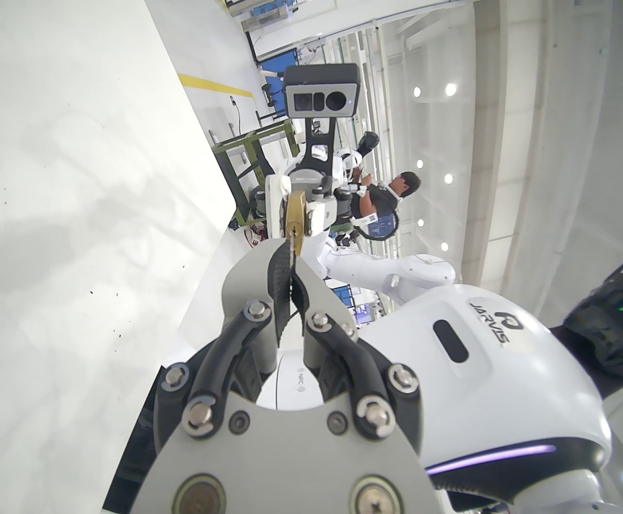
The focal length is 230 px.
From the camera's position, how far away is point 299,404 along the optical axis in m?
0.338

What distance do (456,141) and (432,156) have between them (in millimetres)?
705

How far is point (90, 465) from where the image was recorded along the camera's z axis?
20.5 cm

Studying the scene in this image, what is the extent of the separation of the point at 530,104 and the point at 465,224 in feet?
7.221

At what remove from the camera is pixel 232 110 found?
2.950 m

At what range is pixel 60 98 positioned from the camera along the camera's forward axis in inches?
10.01

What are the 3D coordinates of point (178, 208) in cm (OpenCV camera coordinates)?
(-22.8, -10.0, 45.3)

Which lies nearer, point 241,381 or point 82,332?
point 241,381

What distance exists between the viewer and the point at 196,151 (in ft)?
1.865

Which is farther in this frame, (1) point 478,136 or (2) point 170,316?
(1) point 478,136

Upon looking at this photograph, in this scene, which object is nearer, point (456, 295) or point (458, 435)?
point (458, 435)

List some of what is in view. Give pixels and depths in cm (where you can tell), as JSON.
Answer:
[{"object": "brass lock", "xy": [295, 214], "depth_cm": 15.7}, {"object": "key", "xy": [291, 249]}]

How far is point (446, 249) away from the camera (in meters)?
5.099

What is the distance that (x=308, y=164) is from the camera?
0.280 metres

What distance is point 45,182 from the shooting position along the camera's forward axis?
0.228 metres

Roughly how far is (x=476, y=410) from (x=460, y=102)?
4.966 meters

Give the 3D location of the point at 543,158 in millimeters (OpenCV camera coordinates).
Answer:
(3089, -1251, 2628)

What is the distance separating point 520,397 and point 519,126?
3998 mm
